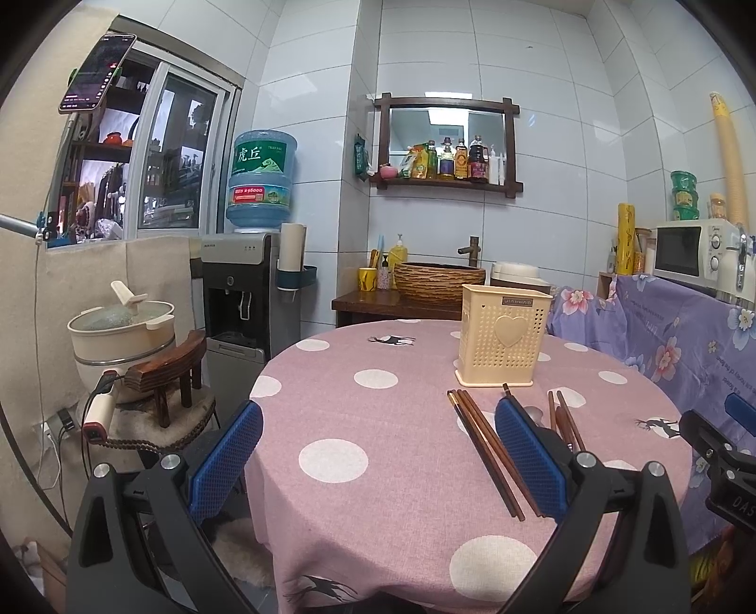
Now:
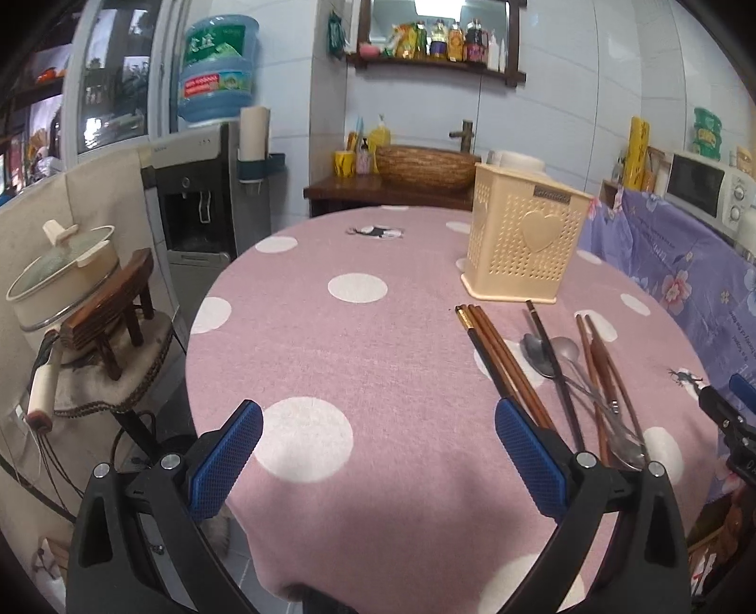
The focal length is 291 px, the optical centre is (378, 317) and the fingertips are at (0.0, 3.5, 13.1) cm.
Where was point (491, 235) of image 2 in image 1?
[472, 337]
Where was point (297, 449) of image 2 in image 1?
[329, 466]
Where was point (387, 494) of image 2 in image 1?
[388, 492]
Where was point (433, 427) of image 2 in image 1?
[422, 459]
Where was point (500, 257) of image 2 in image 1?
[481, 353]
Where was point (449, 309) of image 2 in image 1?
[442, 394]
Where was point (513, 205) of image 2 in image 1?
[487, 313]
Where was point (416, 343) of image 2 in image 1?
[416, 414]
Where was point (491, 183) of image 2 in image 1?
[470, 298]
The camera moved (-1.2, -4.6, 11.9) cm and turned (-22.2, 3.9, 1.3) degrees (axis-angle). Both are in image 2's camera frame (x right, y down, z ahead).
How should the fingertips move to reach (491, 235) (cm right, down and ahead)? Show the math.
In image 1: (472, 337)
Lens distortion: too large to triangulate
Estimated depth ≈ 29.4 cm
Right of the camera ≈ 12.4 cm
Down from the camera ≈ -9.0 cm
Offset = (right, down, depth) - fingertips = (12.4, -9.0, 29.4) - (0.0, 3.5, 13.1) = (12.4, -12.5, 16.3) cm
If I closed now, would that point be between the fingertips? no
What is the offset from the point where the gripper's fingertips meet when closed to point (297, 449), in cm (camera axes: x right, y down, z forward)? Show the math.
In image 1: (329, 466)
Lens distortion: too large to triangulate
Estimated depth ≈ 17.3 cm
Right of the camera ≈ -5.4 cm
Down from the camera ≈ 8.8 cm
Offset = (right, down, depth) - fingertips = (-5.4, 8.8, 17.3) - (0.0, 3.5, 13.1) = (-5.4, 5.3, 4.2) cm
If I closed now, would that point be between the fingertips? no
